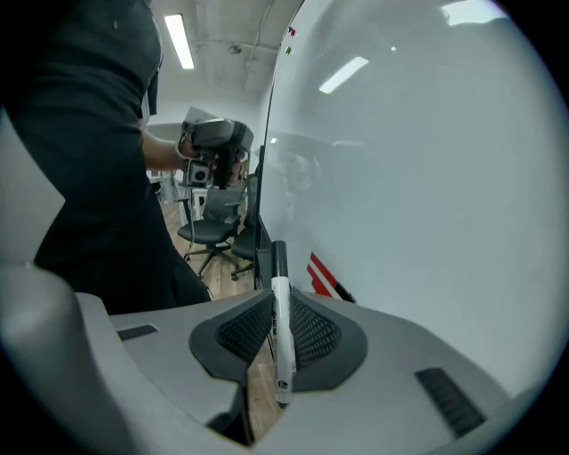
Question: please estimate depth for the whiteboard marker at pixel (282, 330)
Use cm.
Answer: 9.9

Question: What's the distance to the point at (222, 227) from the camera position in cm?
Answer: 123.7

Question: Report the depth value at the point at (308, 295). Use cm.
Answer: 9.6

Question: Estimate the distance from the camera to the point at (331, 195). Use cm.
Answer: 15.1

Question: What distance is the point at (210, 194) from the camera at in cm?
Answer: 139.5

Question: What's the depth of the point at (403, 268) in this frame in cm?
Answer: 7.3

